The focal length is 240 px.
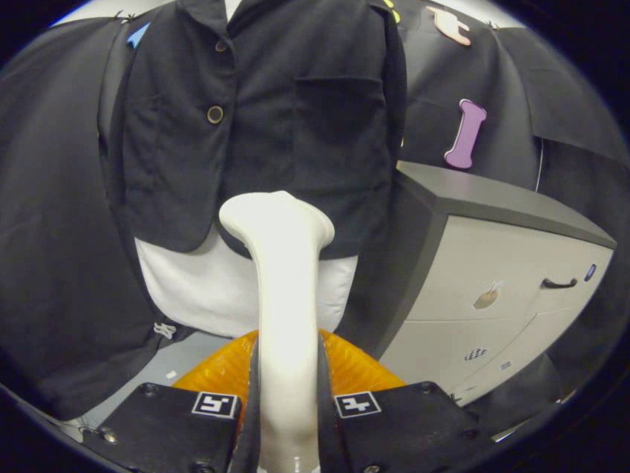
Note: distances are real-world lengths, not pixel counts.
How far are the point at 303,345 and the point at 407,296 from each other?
18.2 centimetres

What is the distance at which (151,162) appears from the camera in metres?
0.243

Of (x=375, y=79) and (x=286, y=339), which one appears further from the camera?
(x=375, y=79)

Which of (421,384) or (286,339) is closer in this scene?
(421,384)

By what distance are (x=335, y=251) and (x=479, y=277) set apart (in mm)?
182

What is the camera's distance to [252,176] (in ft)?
0.868

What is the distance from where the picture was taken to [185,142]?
0.776 feet

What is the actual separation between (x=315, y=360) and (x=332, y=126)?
0.259 meters

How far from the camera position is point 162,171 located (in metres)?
0.249

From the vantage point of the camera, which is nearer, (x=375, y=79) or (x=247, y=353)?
(x=247, y=353)

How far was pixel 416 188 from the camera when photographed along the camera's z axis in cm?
23.6

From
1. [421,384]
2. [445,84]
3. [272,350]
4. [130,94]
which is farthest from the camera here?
[445,84]

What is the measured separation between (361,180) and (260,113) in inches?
5.82

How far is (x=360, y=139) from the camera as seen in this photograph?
0.253 m

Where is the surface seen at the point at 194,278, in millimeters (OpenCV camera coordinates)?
(-180, 73, 323)

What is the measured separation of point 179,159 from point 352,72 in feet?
0.805

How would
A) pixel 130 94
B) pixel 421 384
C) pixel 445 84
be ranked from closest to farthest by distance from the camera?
pixel 421 384 → pixel 130 94 → pixel 445 84

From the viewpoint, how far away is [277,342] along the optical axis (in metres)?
0.106

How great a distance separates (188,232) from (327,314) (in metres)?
0.228

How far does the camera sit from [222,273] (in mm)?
318

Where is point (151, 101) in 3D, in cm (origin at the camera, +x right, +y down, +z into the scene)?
(-20.9, -20.7, 20.6)

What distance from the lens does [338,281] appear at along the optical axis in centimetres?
30.1

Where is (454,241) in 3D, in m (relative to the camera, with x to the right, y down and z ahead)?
(0.141, 0.006, 0.211)
